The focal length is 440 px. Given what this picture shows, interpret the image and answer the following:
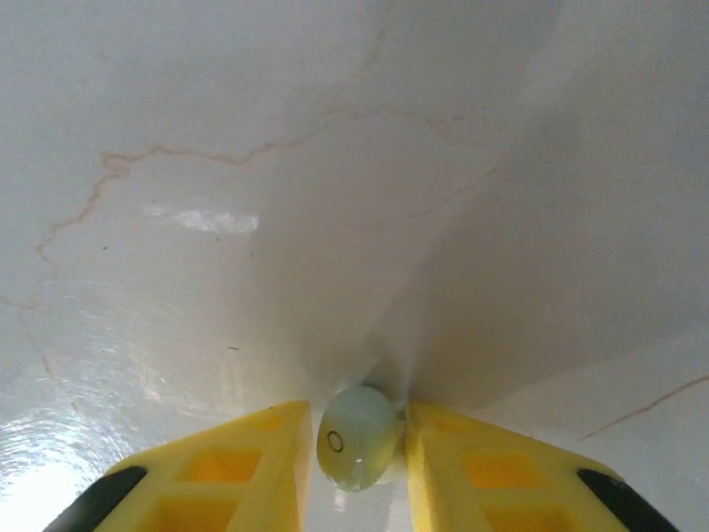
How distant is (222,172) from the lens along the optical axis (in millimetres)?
67

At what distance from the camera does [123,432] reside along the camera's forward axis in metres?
0.116

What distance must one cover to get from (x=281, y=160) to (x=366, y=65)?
0.018 meters

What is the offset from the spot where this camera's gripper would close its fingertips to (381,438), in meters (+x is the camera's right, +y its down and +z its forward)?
(0.004, -0.001, -0.011)

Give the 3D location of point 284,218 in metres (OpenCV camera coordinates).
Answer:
(-0.011, -0.007, 0.070)

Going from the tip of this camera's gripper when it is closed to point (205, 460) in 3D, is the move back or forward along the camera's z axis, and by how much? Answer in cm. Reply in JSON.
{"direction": "back", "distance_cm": 2.4}

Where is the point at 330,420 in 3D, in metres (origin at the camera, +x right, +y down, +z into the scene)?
(-0.004, 0.031, 0.085)

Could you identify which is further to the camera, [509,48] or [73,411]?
[73,411]

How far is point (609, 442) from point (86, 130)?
0.114 meters

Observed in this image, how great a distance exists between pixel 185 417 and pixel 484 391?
72 millimetres

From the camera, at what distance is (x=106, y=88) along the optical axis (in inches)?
2.42

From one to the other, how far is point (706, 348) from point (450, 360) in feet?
0.139

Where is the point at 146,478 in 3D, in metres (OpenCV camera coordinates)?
(-0.029, 0.030, 0.061)

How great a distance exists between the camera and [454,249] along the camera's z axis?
6.9cm

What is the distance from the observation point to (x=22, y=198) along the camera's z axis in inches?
2.96

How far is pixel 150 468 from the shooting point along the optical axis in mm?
64

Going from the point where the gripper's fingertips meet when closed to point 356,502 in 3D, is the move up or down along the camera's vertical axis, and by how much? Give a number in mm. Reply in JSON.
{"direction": "down", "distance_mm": 32}

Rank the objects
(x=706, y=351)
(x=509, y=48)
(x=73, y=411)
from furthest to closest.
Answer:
(x=73, y=411), (x=706, y=351), (x=509, y=48)

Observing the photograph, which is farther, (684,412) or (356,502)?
(356,502)

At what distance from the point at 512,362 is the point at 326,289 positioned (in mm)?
37

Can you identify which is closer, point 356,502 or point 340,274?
point 340,274

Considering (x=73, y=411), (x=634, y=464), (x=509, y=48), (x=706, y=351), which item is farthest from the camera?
(x=73, y=411)

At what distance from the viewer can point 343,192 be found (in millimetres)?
66

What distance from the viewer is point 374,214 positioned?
0.220ft

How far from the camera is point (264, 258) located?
0.246ft

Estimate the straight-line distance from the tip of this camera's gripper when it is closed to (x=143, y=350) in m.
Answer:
0.049

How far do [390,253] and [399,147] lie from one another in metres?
0.018
